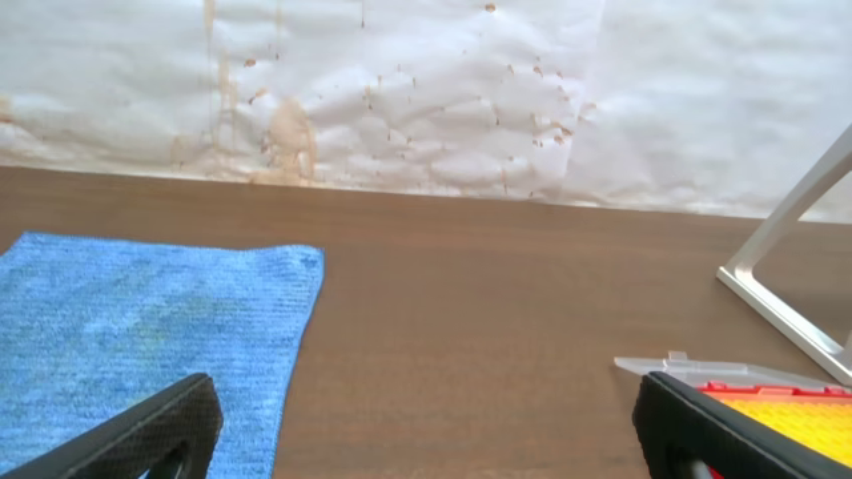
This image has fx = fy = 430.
> Along the tool's pointing axis, how far past the tip is the cloth at (147, 333)? Roughly is fine.
18 centimetres
> The cloth at (147, 333), left or right of the fingertips, and how much? Roughly is fine.
22 centimetres to the left
